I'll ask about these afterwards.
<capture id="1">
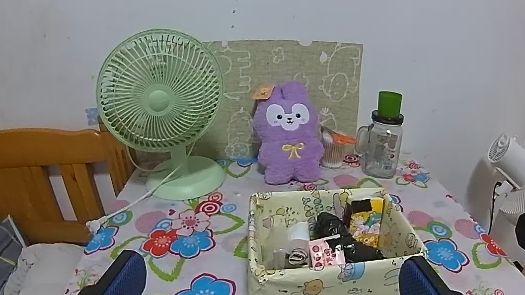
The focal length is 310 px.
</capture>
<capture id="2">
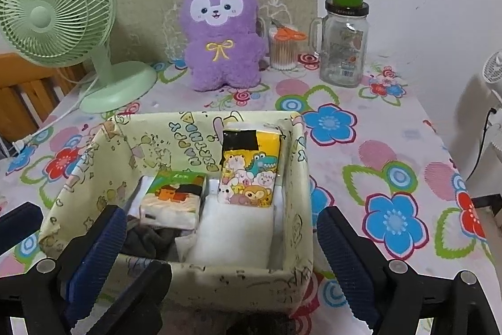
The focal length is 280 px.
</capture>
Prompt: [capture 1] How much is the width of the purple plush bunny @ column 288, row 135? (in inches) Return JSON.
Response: {"estimate_in": 5.3}

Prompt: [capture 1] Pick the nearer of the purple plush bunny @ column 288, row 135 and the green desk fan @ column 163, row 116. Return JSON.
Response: {"estimate": "green desk fan"}

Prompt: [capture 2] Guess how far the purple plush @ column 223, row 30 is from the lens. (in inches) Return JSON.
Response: {"estimate_in": 16.6}

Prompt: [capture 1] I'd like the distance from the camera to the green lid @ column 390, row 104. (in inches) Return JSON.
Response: {"estimate_in": 23.4}

